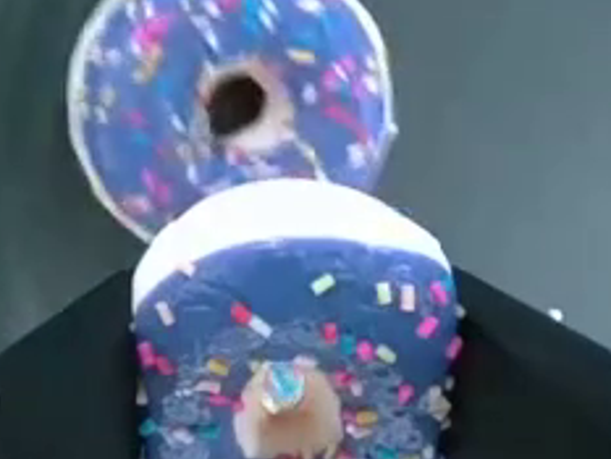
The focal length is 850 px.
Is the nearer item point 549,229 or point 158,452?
point 158,452

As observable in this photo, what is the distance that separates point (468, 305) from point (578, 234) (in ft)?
0.243

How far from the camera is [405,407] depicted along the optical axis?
9.3 centimetres

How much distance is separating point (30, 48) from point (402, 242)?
0.231 ft

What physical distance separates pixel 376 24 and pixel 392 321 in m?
0.068

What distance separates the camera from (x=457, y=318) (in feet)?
0.309

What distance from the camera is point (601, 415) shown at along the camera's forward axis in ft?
0.235

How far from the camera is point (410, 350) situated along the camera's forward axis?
0.090 meters

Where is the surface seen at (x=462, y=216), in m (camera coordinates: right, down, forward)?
(0.027, -0.003, 0.154)

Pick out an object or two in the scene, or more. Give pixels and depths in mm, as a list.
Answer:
- coin-sized blue donut (287, 418): 92 mm
- purple small donut (232, 100): 125 mm

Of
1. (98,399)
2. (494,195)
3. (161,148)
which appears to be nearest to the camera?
(98,399)

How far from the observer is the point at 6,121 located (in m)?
0.125

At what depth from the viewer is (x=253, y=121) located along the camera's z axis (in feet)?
0.413

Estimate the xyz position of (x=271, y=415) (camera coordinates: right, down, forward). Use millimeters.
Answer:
(-4, 19, 91)

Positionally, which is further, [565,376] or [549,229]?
[549,229]

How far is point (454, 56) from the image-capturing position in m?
0.146

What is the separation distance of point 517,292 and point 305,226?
0.087 meters

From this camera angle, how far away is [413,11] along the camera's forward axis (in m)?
0.142
